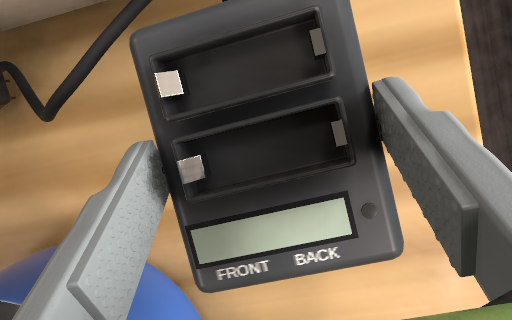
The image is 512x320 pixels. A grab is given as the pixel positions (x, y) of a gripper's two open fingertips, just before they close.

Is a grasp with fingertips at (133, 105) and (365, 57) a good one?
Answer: Yes

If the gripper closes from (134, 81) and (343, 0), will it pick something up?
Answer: Yes

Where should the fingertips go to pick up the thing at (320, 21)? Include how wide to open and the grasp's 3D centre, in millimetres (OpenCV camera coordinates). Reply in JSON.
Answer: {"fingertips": [[136, 101], [357, 25]], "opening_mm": 82, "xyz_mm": [-5, -33, 127]}

